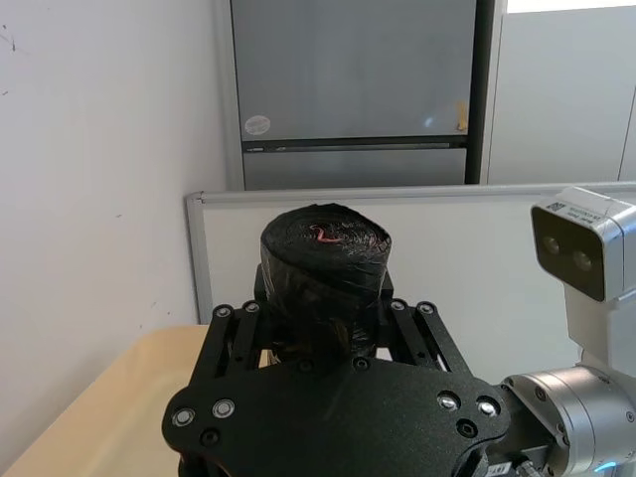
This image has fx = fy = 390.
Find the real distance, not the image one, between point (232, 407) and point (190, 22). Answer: Approximately 89.6 cm.
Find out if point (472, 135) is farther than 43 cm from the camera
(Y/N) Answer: Y.
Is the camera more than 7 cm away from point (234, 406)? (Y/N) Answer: Y.
